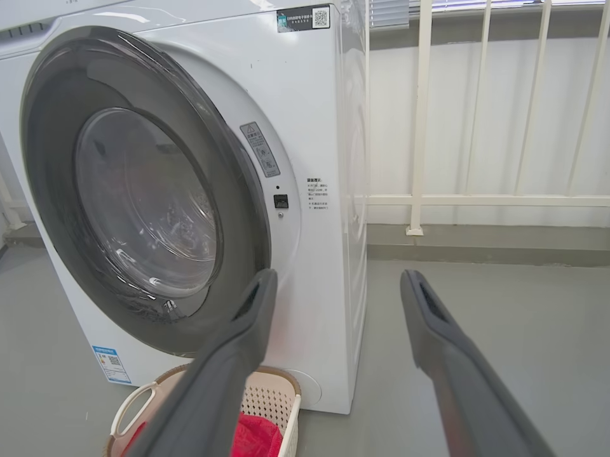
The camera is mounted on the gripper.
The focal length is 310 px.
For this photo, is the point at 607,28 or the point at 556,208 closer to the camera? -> point at 607,28
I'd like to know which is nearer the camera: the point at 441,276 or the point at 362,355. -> point at 362,355
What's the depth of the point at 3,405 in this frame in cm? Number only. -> 76.7
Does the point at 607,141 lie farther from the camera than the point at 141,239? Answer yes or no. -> yes
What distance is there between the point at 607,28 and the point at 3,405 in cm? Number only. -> 211.7
